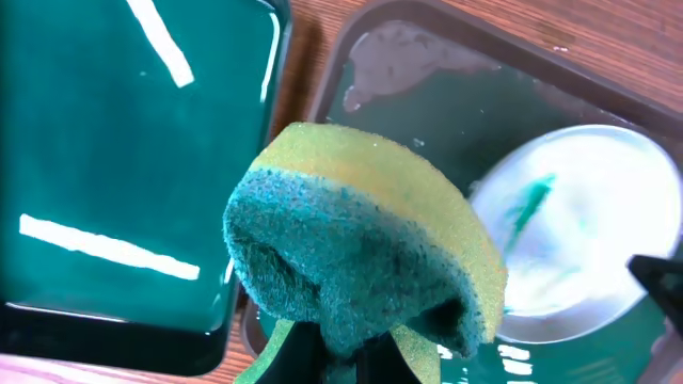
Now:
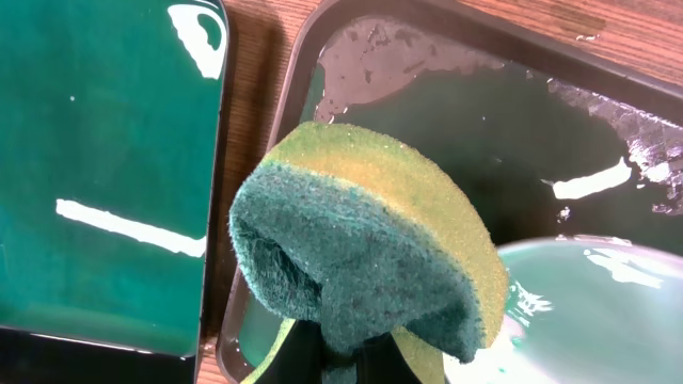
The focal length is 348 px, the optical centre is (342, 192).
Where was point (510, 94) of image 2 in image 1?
[504, 91]
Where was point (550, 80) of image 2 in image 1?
[535, 81]
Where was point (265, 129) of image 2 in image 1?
[301, 114]
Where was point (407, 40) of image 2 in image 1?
[424, 42]
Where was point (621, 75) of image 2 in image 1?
[588, 78]
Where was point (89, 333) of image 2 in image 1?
[111, 310]
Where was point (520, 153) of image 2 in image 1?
[510, 140]
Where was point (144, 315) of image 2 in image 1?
[169, 290]
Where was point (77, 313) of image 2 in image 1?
[101, 290]
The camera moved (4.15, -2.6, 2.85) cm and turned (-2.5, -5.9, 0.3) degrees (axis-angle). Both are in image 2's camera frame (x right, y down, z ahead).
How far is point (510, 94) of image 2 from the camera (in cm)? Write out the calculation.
Match in image 1: (504, 91)
Lens distortion: small
Without the rotation = (504, 91) rotated by (2.5, 5.9, -0.3) degrees = (552, 67)
Parallax in x = 552 - 510 = 42 px
Pixels from centre = 552 - 342 = 210 px
Depth = (focal length * move right - pixels from centre * move ahead) / parallax = (348 * 4.15 - 210 * 2.85) / 42 = (1444.2 - 598.5) / 42 = 845.7 / 42 = 20.1 cm
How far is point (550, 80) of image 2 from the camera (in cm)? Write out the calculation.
Match in image 1: (535, 81)
Lens distortion: small
Without the rotation = (535, 81) rotated by (2.5, 5.9, -0.3) degrees = (588, 55)
Parallax in x = 588 - 550 = 38 px
Pixels from centre = 588 - 342 = 246 px
Depth = (focal length * move right - pixels from centre * move ahead) / parallax = (348 * 4.15 - 246 * 2.85) / 38 = (1444.2 - 701.1) / 38 = 743.1 / 38 = 19.6 cm
